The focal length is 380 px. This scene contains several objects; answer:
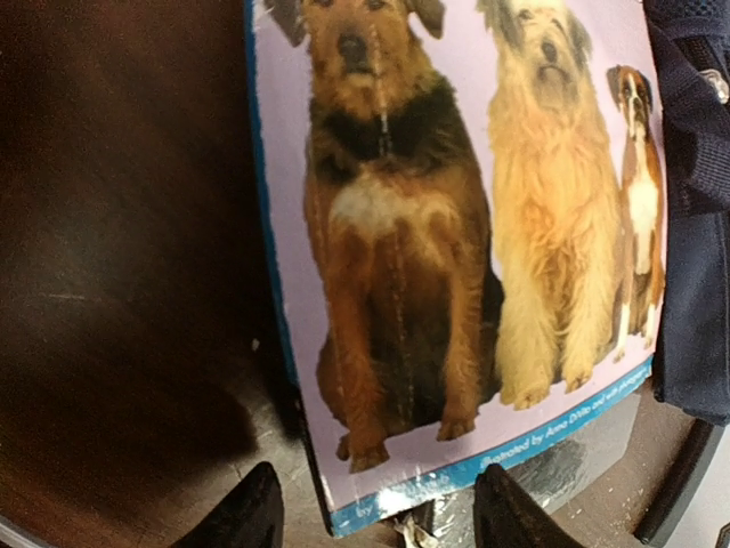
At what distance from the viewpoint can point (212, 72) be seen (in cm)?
7.9

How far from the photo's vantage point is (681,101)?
0.356 feet

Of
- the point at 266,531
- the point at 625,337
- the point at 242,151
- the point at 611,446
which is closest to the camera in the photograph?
the point at 266,531

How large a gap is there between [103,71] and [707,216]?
0.220 m

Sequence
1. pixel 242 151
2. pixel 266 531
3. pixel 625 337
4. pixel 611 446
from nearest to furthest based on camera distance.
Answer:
pixel 266 531 < pixel 242 151 < pixel 625 337 < pixel 611 446

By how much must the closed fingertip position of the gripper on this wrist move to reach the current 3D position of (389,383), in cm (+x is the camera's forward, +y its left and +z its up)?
(-0.7, -0.2, 3.1)

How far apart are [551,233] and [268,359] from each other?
84 millimetres

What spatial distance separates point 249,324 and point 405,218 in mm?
48

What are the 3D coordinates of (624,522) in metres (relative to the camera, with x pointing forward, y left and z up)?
(0.301, -0.271, -0.256)

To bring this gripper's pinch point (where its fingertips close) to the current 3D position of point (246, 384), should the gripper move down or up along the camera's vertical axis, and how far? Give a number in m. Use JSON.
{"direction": "up", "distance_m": 0.027}

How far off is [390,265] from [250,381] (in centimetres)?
5.0

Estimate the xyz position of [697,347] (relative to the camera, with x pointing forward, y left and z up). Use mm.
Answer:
(160, -180, -34)

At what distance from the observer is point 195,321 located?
0.088 meters

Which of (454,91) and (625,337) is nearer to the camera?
(454,91)

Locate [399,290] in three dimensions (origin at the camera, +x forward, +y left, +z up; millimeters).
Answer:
(83, -5, -1)

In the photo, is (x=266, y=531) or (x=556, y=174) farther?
(x=556, y=174)

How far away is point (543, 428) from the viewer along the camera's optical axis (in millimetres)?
111

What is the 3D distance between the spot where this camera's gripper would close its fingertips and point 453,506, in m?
0.041

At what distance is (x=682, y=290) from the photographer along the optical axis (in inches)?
6.05

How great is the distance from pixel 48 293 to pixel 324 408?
7.3cm

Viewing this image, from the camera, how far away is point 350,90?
0.233 feet

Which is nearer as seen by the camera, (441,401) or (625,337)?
(441,401)

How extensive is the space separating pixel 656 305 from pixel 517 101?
0.110m

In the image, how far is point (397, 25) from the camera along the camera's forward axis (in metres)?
0.071

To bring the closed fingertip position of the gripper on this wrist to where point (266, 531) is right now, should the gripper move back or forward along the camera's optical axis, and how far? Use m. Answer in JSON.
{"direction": "back", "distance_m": 0.030}

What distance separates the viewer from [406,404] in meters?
0.089

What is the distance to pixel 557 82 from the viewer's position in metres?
0.089
